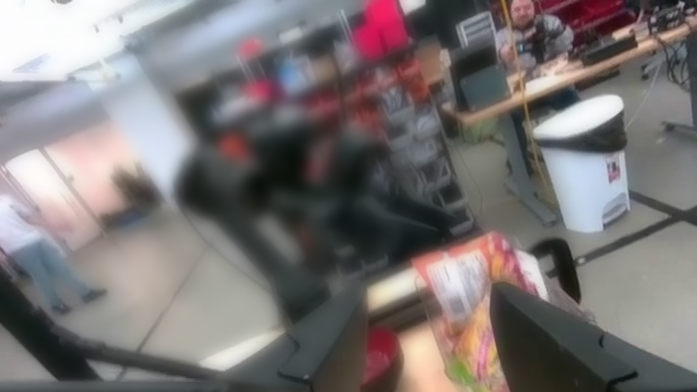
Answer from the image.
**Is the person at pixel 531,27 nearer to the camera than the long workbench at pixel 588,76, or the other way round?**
the long workbench

